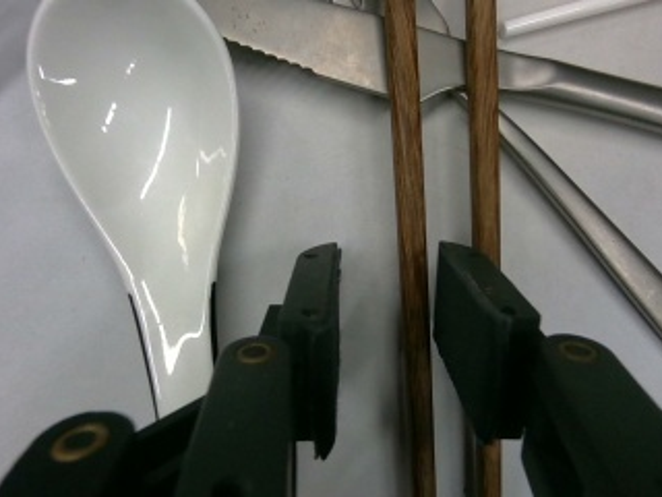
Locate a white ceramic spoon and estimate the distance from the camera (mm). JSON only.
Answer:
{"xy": [135, 156], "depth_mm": 105}

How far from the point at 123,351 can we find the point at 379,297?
63 mm

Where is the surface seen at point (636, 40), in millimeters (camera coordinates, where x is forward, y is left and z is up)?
(122, -86, 59)

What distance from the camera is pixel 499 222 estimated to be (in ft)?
0.37

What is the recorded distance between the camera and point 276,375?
0.06 meters

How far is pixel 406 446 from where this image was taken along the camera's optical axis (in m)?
0.11

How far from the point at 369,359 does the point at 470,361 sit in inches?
1.47

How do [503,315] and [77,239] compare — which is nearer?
[503,315]

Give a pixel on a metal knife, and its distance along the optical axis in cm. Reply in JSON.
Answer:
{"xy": [327, 36], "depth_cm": 11.1}

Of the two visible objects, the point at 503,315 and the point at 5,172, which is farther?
the point at 5,172

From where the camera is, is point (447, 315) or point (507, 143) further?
point (507, 143)

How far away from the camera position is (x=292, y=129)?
0.379 feet

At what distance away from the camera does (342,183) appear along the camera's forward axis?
11.5 centimetres

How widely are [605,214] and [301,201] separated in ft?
0.27

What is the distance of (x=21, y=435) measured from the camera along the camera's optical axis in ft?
0.35

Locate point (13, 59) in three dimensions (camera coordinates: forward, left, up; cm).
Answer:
(11.4, 7.8, 4.7)

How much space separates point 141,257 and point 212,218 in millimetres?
18

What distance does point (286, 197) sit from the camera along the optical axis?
11.4 centimetres

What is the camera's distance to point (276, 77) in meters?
0.12
